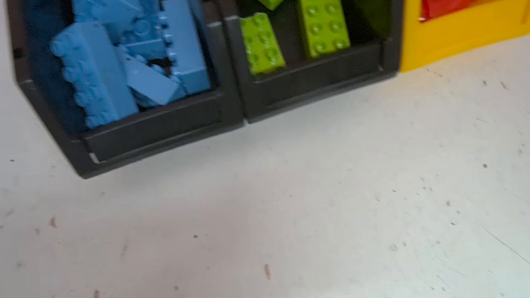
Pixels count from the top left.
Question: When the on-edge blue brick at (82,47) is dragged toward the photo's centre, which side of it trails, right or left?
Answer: Left.

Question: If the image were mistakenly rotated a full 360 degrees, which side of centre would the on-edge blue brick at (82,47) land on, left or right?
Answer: Left.

